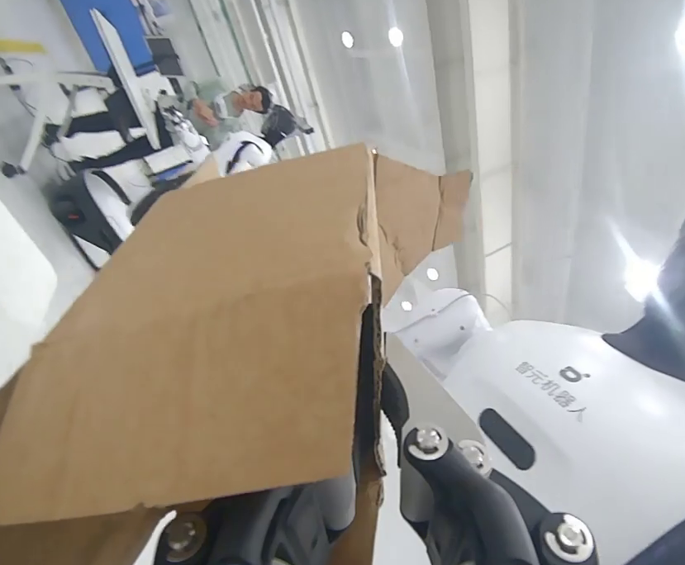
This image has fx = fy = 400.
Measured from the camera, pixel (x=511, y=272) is 217.2 inches away.
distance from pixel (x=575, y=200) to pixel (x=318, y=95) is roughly 155.9 inches
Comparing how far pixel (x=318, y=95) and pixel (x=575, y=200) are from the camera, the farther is pixel (x=318, y=95).
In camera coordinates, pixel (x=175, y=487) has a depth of 2.5 inches.
